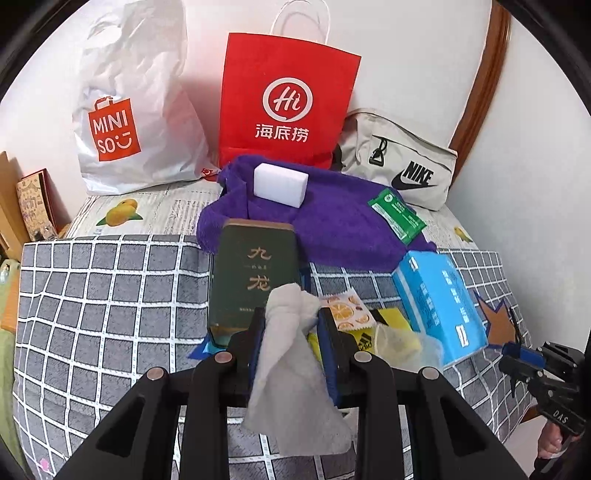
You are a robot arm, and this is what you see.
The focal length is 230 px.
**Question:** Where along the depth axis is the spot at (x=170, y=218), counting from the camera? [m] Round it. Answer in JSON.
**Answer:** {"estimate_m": 0.30}

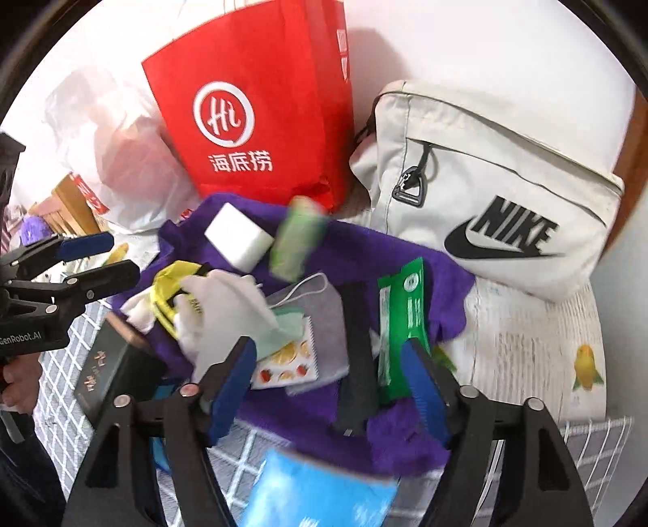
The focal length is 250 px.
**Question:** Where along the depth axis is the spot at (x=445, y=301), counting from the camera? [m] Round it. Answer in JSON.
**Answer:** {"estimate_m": 0.20}

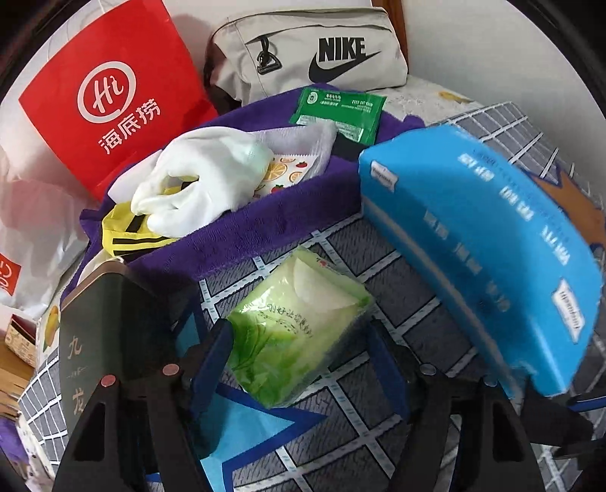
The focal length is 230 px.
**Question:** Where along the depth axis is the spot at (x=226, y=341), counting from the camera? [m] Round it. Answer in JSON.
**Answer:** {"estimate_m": 0.10}

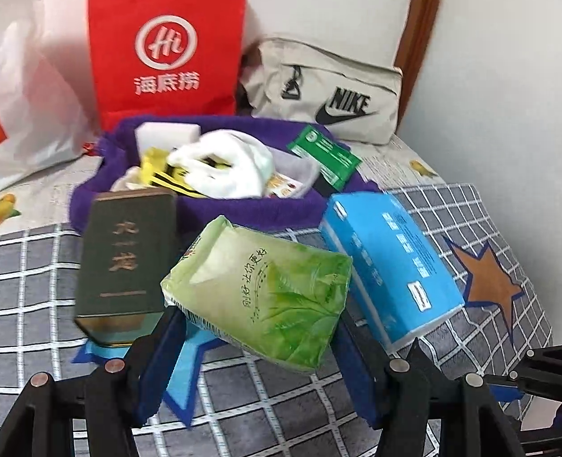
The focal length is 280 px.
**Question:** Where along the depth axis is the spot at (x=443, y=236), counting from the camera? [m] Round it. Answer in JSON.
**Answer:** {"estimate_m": 0.37}

